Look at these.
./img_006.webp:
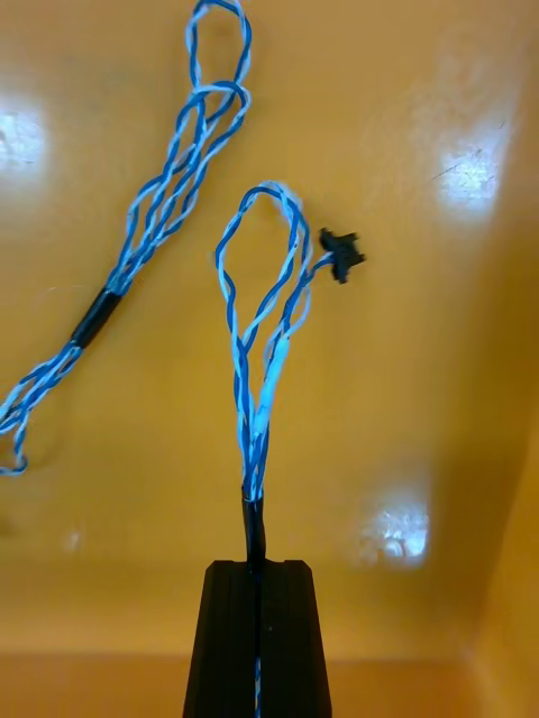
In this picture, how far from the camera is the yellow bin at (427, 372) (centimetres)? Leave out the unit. 14.3
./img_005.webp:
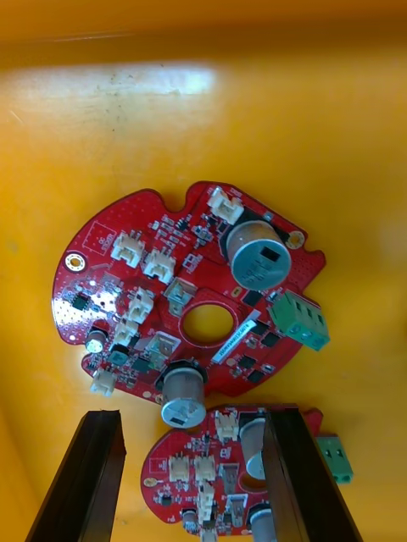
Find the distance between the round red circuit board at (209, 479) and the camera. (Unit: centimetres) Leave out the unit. 13.5
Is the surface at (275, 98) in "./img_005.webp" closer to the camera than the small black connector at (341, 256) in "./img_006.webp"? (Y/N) Y
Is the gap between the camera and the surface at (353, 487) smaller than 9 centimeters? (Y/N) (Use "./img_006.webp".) N
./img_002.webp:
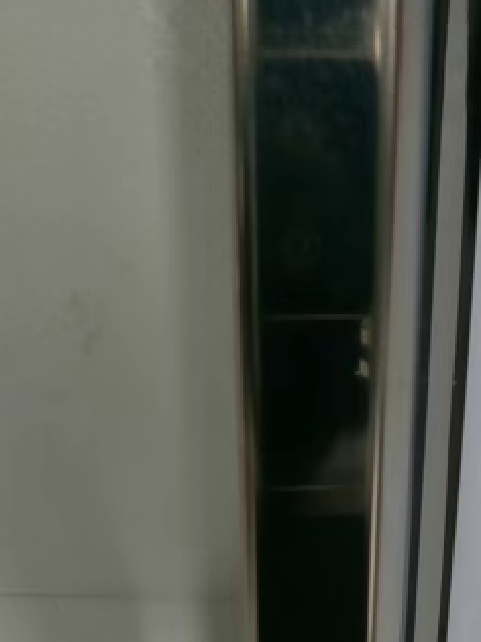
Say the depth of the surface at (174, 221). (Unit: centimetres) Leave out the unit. 9.4
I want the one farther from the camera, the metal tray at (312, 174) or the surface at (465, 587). surface at (465, 587)
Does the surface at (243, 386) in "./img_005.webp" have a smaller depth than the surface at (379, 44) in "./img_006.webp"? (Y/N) N
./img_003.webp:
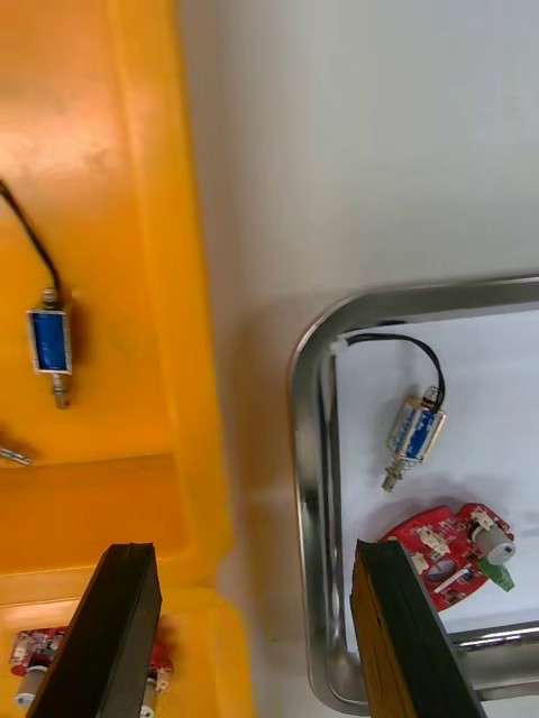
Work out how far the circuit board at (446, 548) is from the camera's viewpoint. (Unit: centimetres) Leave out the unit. 23.4
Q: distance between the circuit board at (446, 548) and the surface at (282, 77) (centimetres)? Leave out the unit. 24.1
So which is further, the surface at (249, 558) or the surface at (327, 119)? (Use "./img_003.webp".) surface at (249, 558)
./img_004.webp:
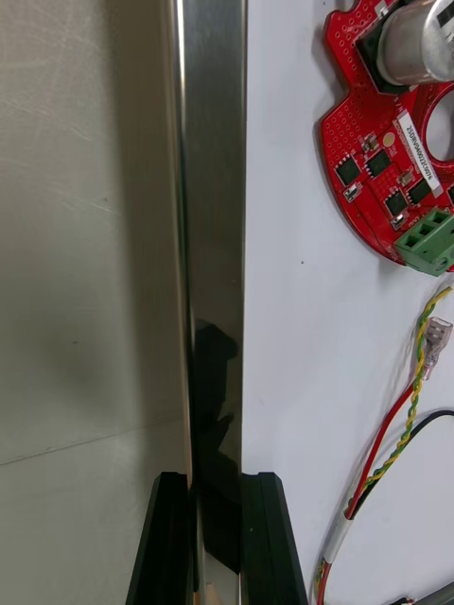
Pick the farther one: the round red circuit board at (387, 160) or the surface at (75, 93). round red circuit board at (387, 160)
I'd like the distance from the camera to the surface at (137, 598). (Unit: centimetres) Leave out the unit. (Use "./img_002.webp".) 10.6
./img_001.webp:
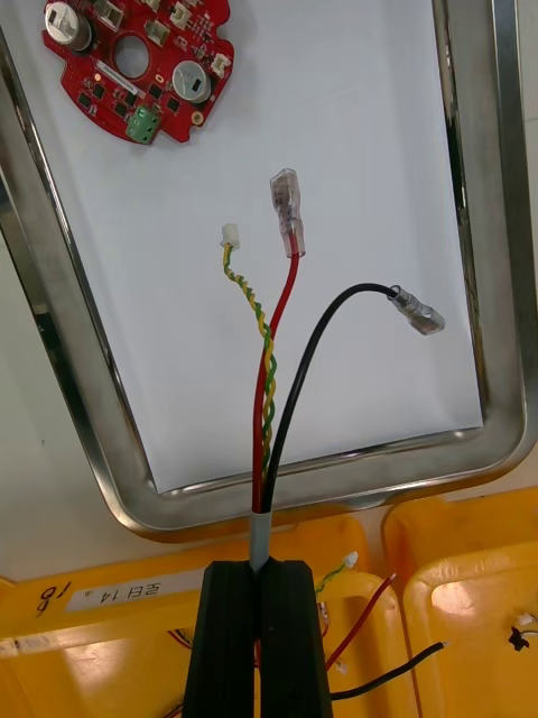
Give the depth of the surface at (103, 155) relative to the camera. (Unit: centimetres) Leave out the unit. 23.6
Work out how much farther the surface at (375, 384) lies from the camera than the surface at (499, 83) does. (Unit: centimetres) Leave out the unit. 7.0
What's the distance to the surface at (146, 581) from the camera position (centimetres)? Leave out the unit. 27.9
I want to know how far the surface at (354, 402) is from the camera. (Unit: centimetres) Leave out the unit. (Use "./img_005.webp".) 13.7
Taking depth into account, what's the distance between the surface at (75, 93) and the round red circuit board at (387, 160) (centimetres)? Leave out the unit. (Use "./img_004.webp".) 7.9
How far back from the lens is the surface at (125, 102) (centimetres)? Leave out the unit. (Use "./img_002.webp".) 9.1
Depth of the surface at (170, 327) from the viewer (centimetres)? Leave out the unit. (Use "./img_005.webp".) 11.8
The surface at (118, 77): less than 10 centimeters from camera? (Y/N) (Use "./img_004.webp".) Y
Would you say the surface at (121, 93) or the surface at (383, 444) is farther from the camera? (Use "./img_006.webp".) surface at (383, 444)
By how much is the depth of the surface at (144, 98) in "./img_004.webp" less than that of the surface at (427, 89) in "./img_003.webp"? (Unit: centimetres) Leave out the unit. 9.8
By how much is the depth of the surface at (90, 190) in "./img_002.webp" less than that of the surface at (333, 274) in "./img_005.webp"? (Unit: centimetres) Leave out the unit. 2.0
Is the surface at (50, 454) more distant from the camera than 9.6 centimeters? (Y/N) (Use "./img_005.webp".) Y
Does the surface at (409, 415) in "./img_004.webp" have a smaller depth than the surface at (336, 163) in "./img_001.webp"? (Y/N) Y
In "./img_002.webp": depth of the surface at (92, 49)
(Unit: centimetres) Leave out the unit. 9.1
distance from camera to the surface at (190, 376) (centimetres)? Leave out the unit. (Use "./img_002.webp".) 9.7
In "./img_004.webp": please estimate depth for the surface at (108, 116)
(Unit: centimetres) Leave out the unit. 8.1
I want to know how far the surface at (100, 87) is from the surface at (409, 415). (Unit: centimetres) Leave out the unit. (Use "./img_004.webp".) 15.3
